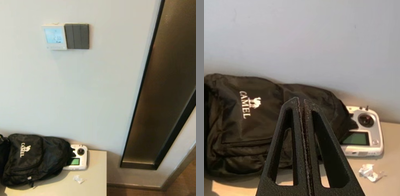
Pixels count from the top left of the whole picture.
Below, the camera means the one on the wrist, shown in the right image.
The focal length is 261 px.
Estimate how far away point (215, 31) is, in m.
0.662
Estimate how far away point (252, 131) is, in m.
0.640
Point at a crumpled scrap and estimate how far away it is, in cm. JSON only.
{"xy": [370, 173], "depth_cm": 67.4}
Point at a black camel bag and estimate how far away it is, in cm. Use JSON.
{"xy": [247, 125], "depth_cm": 64.4}
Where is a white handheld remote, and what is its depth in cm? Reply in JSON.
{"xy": [363, 137], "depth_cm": 71.8}
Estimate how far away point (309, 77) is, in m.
0.733
